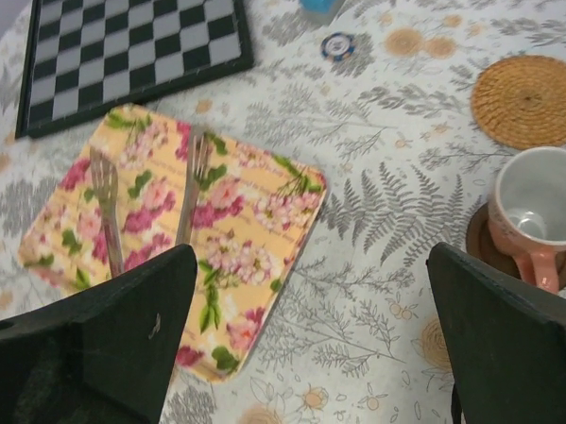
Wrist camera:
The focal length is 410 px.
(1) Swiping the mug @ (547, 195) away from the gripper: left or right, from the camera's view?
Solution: Right.
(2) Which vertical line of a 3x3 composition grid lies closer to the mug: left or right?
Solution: Right.
